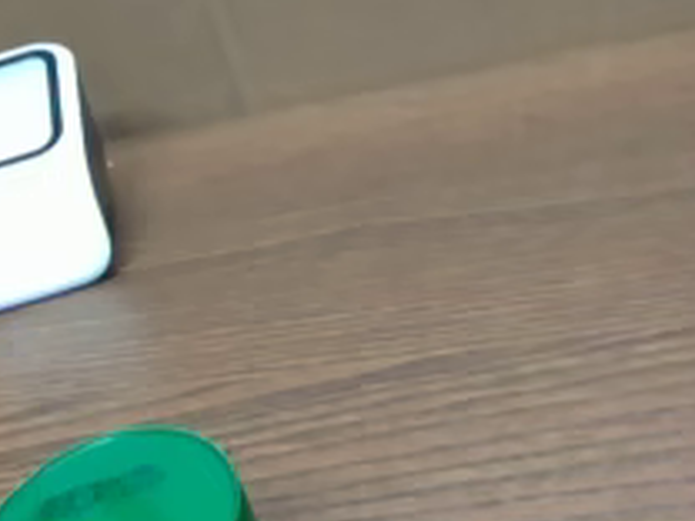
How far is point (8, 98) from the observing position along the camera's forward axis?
20.98 inches

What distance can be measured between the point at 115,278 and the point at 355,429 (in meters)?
0.181

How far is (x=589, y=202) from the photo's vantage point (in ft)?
1.581

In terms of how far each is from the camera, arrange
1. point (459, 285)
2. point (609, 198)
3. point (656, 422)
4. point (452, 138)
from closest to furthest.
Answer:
point (656, 422)
point (459, 285)
point (609, 198)
point (452, 138)

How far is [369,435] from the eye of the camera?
387 millimetres

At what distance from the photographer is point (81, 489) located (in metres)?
0.267

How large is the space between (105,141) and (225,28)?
0.111 meters

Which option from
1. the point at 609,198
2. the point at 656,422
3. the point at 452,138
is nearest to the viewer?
the point at 656,422

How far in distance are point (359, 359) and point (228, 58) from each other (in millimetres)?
275

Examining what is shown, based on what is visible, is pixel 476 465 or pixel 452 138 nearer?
pixel 476 465

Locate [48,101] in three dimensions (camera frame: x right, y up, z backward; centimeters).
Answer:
(-15.0, 8.0, -52.8)

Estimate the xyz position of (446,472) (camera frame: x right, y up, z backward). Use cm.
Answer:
(3.1, -6.8, -36.6)

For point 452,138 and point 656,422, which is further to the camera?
point 452,138

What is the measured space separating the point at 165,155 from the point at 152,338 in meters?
0.192

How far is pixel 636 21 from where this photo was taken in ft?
1.988

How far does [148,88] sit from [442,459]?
1.196 ft

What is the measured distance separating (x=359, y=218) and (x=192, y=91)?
0.623 feet

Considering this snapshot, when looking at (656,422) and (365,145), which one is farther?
(365,145)

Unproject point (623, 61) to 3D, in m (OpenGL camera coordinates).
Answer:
(0.147, 0.108, -0.592)

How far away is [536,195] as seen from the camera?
0.495 m

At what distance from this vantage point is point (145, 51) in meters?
0.640

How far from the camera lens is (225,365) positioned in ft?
1.451

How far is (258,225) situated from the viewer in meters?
0.534
